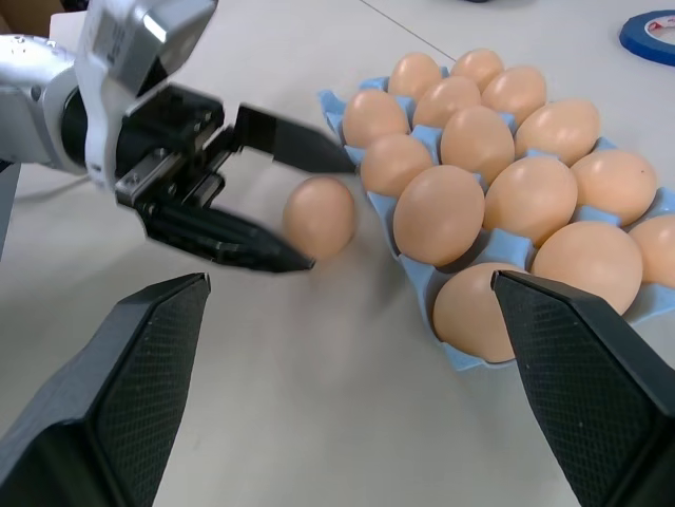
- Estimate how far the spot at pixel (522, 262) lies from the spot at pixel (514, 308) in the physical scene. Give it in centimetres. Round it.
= 9
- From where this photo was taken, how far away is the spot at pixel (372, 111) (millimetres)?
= 247
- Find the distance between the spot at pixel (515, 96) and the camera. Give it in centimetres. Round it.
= 24
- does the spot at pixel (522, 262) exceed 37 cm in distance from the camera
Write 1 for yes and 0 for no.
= 0
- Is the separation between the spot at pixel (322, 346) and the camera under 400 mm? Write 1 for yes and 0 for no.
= 1
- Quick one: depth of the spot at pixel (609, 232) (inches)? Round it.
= 6
